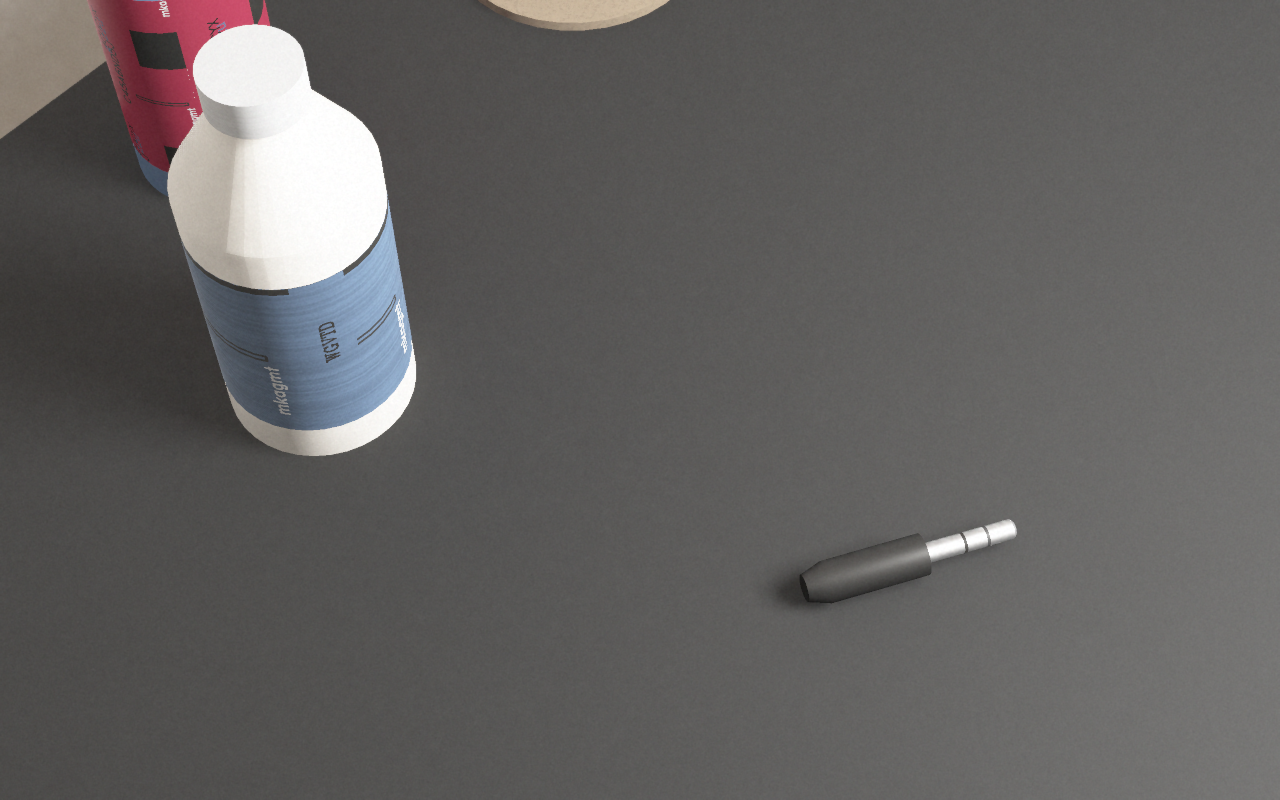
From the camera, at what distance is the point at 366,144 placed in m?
0.592

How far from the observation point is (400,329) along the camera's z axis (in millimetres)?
643

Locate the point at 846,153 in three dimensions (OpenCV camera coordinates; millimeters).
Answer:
(73, -87, 730)

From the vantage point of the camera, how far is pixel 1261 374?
2.216 ft

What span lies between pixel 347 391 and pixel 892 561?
175 mm

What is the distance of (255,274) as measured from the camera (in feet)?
1.911

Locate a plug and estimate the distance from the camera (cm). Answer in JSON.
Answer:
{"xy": [893, 562], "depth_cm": 62.3}

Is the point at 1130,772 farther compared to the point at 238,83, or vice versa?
the point at 1130,772

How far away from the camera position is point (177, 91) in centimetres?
67.1

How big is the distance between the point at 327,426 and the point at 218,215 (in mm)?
97

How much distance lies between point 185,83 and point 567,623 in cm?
21.6

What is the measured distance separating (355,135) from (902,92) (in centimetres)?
23.9

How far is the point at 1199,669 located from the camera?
61.6 cm

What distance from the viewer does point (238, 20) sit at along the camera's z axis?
2.170 feet

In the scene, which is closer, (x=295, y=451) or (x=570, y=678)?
(x=570, y=678)

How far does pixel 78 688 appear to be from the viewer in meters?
0.615

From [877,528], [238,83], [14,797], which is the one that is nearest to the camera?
[238,83]

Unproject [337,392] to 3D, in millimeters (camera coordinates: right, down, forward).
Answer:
(-93, -2, 635)
